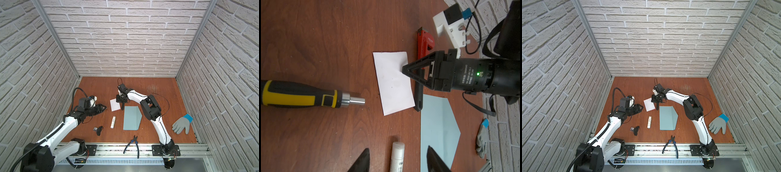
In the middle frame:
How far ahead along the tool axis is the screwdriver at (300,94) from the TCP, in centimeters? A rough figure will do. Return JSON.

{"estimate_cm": 5}

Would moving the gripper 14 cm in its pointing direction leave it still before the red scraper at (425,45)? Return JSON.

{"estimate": true}

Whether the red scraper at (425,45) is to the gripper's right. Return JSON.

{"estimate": true}

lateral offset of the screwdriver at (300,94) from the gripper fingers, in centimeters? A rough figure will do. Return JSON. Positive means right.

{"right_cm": -11}

